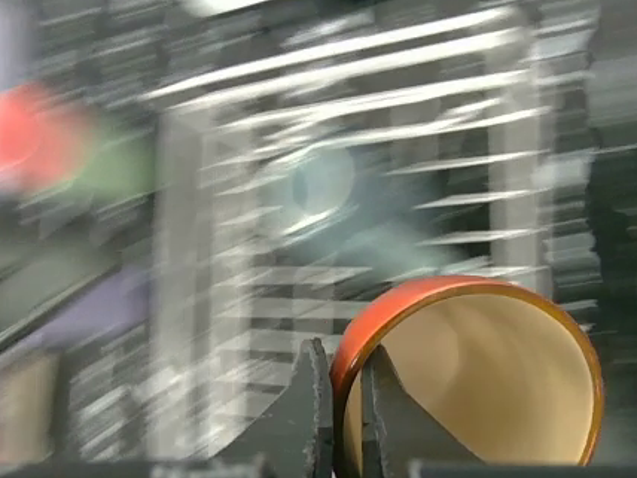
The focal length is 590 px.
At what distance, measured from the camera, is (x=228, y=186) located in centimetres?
59.0

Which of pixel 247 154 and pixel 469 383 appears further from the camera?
pixel 247 154

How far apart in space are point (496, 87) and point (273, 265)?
24.8cm

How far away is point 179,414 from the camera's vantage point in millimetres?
579

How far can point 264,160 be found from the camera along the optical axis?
1.872 feet

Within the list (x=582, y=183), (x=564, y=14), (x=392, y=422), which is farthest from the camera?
(x=564, y=14)

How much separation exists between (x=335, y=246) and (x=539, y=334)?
0.216 m

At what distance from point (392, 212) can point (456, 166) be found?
123 mm

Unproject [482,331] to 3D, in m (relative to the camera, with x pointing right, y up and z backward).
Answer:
(0.043, -0.024, -0.149)

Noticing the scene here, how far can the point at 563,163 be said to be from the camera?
0.418 metres

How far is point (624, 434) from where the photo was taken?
0.365 meters

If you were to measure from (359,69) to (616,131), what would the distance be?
0.745 feet

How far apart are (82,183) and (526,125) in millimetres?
407

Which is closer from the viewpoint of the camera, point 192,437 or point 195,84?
point 192,437

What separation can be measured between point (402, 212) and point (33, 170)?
1.137ft

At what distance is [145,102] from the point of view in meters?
0.680

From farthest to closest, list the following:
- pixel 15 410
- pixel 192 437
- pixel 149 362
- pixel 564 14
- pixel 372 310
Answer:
1. pixel 15 410
2. pixel 149 362
3. pixel 192 437
4. pixel 564 14
5. pixel 372 310

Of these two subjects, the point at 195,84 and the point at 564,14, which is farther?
the point at 195,84

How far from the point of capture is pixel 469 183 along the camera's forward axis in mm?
454

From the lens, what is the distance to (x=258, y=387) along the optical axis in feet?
1.744

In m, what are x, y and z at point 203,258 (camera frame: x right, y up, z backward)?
(-0.115, -0.020, -0.594)

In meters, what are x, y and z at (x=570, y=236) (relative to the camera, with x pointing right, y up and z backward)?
(0.180, 0.002, -0.406)

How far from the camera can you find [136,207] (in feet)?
2.166
